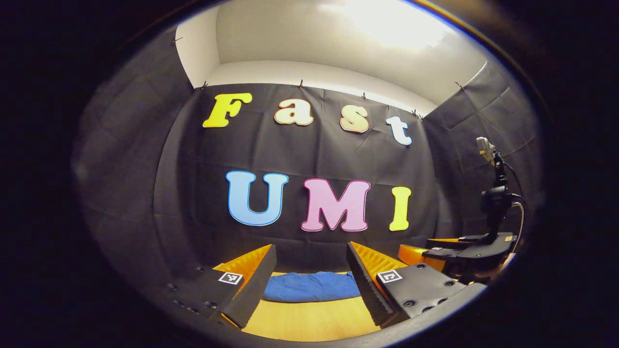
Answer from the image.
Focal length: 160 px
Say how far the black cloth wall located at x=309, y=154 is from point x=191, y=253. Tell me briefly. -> The distance is about 87.8cm.
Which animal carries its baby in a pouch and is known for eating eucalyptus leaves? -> The koala
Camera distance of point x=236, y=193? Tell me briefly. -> I'd say 63.9cm.
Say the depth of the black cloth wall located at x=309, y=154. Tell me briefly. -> It's roughly 71.5cm from the lens.
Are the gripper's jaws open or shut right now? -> The gripper is open, with a wide gap between its two fingers.
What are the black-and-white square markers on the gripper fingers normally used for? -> Helping a camera track position
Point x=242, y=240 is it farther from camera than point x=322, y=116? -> No.
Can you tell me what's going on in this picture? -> A fisheye view past two gripper fingers shows a blue cloth on a wooden surface, with colourful letters spelling "Fast UMI" on a black fabric backdrop and another robotic device off to the right.
